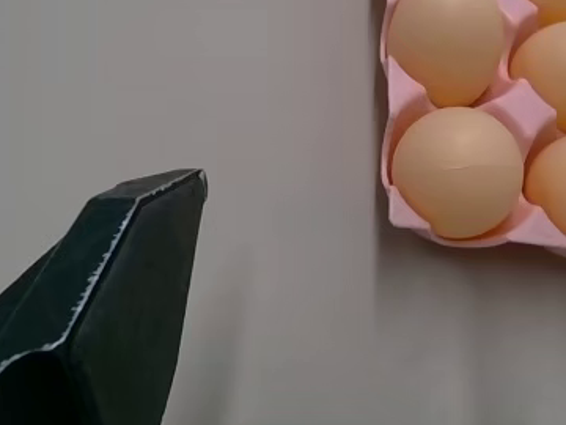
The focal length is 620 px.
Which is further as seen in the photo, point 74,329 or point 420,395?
point 420,395

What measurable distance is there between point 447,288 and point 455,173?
1.65 inches

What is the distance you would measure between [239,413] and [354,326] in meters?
0.039

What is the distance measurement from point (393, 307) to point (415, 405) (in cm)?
2.8

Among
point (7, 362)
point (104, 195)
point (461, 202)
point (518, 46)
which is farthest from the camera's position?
point (518, 46)

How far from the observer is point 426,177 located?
6.69 inches

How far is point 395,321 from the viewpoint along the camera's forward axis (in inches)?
7.11

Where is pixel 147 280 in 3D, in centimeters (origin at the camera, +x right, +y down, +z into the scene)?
(-1.6, 0.8, 7.7)

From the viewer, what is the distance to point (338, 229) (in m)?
0.194

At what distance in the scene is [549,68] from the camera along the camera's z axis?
0.643ft

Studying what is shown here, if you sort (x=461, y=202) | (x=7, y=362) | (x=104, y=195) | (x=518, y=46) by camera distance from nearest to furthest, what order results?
(x=7, y=362) → (x=104, y=195) → (x=461, y=202) → (x=518, y=46)

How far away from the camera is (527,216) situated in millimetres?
177

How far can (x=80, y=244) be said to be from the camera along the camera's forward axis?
0.230 feet

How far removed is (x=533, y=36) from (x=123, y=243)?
7.31 inches

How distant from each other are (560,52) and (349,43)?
8.0 cm

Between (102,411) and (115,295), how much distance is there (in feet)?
0.037

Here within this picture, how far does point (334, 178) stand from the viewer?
20.3cm

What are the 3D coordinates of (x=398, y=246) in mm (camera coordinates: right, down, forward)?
(37, 11, 195)

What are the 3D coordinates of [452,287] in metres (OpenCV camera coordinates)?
(0.053, 0.023, 0.191)

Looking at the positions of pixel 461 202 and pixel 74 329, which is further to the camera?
pixel 461 202

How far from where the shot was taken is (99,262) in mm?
68

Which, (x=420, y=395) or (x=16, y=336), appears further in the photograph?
(x=420, y=395)

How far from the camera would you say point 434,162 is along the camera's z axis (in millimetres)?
170
